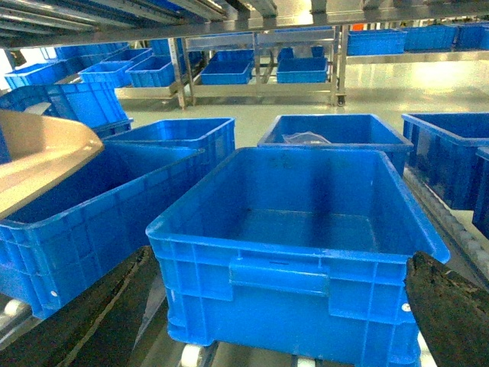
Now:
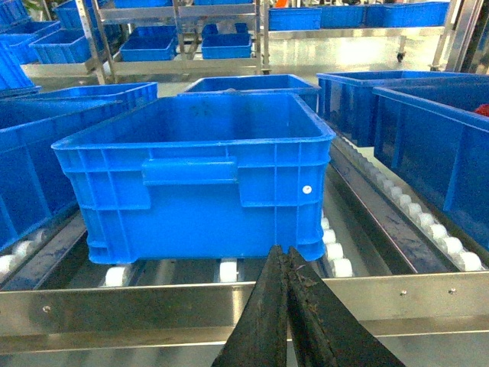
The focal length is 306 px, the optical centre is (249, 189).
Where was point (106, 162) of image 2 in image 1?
[195, 254]
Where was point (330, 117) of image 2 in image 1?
[415, 162]
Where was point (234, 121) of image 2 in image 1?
[314, 175]
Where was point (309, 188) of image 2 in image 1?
[409, 306]
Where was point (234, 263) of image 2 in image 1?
[312, 361]
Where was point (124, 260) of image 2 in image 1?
[200, 341]
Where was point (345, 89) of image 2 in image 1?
[439, 142]
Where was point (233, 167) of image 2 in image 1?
[325, 279]
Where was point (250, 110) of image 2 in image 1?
[331, 165]
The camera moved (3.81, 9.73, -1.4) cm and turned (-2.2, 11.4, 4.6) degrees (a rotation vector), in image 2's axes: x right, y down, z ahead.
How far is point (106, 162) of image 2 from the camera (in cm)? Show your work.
In image 1: (195, 254)
Lens distortion: small
Without the rotation = (195, 254) rotated by (2.2, -11.4, -4.6) degrees = (135, 252)
Shift in y = 252 − 162 = 90 px
Pixels from centre = 252 − 189 = 63 px
Depth = (focal length × move down − pixels from centre × move ahead) / shift = (306 × 9.73 − 63 × (-1.4)) / 90 = (2977.38 − (-88.2)) / 90 = 3065.58 / 90 = 34.1 cm
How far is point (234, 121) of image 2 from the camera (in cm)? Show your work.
In image 1: (314, 175)
Lens distortion: small
Without the rotation = (314, 175) rotated by (2.2, -11.4, -4.6) degrees = (251, 161)
Shift in y = 161 − 121 = 40 px
Pixels from centre = 161 − 189 = -28 px
Depth = (focal length × move down − pixels from centre × move ahead) / shift = (306 × 9.73 − (-28) × (-1.4)) / 40 = (2977.38 − 39.2) / 40 = 2938.18 / 40 = 73.5 cm
